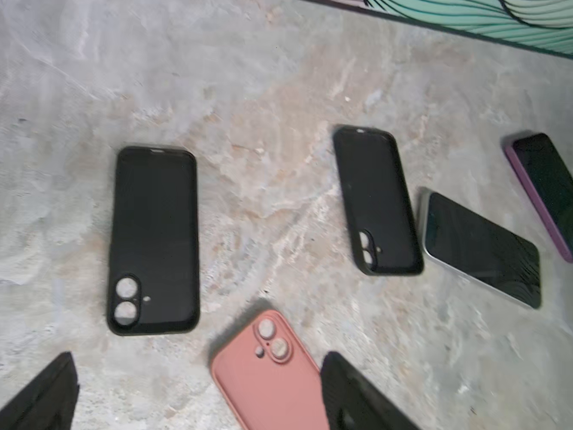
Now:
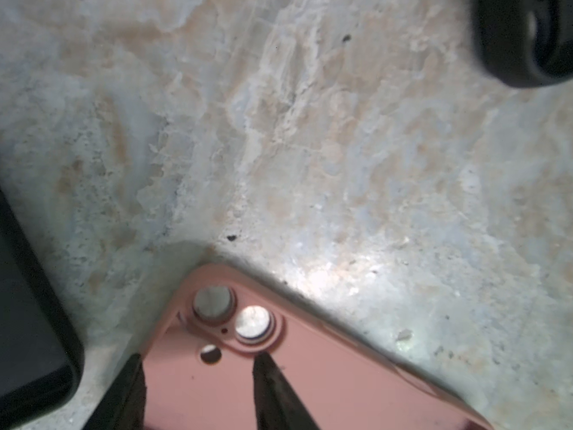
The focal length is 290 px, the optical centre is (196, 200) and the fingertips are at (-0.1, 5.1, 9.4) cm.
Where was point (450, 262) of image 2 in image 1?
[349, 340]
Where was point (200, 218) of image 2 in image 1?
[256, 279]
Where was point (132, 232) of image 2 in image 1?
[232, 274]
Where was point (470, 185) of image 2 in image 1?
[355, 308]
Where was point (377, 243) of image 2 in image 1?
[320, 318]
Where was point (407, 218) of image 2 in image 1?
[332, 311]
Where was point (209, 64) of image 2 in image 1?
[271, 231]
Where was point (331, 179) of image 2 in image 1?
[304, 284]
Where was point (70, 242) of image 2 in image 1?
[209, 269]
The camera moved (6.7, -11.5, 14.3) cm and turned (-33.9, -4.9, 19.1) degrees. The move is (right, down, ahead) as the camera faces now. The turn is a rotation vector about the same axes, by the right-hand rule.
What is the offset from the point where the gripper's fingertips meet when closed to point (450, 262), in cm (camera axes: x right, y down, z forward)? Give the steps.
Same point in image 1: (349, 340)
Lens distortion: small, but non-square pixels can throw off triangulation
Estimated depth ≈ 11.0 cm
Right of the camera ≈ 9.7 cm
Down from the camera ≈ 2.2 cm
From the fingertips = (right, down, depth) - fingertips = (9.7, 2.2, 11.0) - (-0.1, 5.1, 9.4) = (9.8, -2.9, 1.6) cm
Between the fingers? no
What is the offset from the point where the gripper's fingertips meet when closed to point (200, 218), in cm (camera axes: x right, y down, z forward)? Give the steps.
Same point in image 1: (256, 279)
Lens distortion: small, but non-square pixels can throw off triangulation
Estimated depth ≈ 9.8 cm
Right of the camera = (x - centre x) × depth / focal length = (200 - 196) × 9.8 / 290 = 0.1 cm
Down from the camera = (y - centre y) × depth / focal length = (218 - 200) × 9.8 / 290 = 0.6 cm
From the fingertips = (right, down, depth) - fingertips = (0.1, 0.6, 9.8) - (-0.1, 5.1, 9.4) = (0.2, -4.5, 0.4) cm
Between the fingers? no
